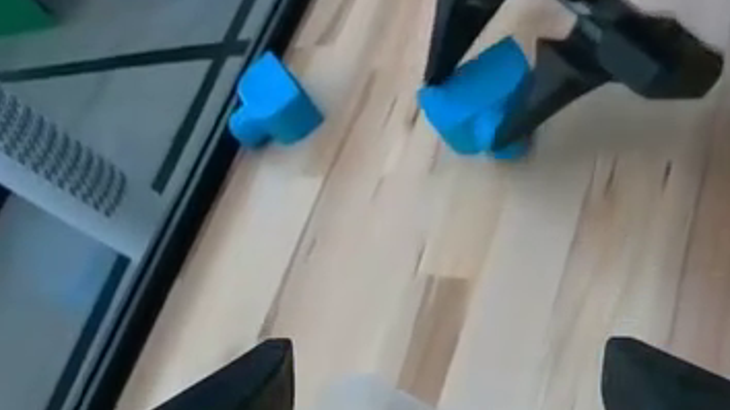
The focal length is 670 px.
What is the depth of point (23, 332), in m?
2.050
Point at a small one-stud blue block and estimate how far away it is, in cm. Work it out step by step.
Location: (277, 116)
Opposite edges: (235, 137), (298, 83)
Size in the image = sqrt((298 - 235)^2 + (137 - 83)^2) = 83 px
Real size: about 6.0 cm
Distance from the camera = focal length * real size / size in the image = 670 * 6.0 / 83 = 48.4 cm
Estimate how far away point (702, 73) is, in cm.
27.0
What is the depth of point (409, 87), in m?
0.443
